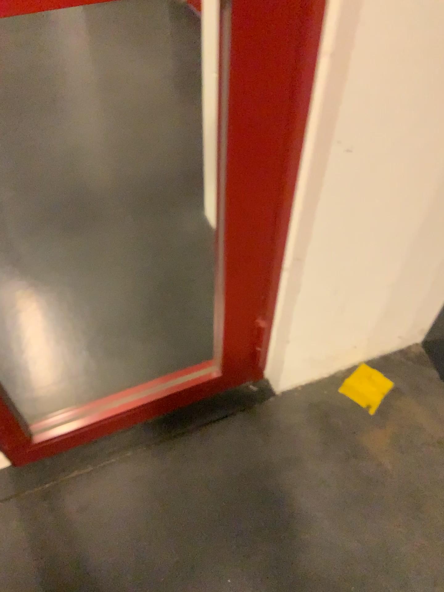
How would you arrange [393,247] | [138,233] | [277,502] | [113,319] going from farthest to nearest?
[138,233] → [113,319] → [277,502] → [393,247]

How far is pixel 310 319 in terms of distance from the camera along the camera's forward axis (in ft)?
3.73

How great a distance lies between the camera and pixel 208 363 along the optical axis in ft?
4.30

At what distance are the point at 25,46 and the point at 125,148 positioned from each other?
1117mm

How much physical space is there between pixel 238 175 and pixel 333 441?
787 millimetres

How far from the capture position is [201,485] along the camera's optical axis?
3.95 ft

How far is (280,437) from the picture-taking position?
50.7 inches

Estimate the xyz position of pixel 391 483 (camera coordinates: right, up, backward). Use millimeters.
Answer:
(415, -473, -1218)

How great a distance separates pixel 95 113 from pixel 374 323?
1640 millimetres

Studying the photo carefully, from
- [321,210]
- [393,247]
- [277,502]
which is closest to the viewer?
[321,210]

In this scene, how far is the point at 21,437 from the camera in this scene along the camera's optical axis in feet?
3.93

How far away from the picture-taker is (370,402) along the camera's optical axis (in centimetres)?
132

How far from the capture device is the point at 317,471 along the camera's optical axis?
1.23 meters

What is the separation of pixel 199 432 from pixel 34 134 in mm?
1551

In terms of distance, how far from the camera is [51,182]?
195 centimetres

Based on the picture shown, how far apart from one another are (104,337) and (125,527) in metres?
0.54

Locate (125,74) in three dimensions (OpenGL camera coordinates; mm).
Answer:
(-480, 1077, -2486)

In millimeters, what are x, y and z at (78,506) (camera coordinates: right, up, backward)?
(-333, -507, -1166)

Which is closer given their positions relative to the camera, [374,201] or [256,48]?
[256,48]

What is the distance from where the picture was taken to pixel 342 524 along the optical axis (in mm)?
1150

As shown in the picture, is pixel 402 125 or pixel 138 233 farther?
pixel 138 233

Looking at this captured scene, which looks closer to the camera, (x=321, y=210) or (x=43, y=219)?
(x=321, y=210)

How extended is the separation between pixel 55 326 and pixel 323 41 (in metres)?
1.13
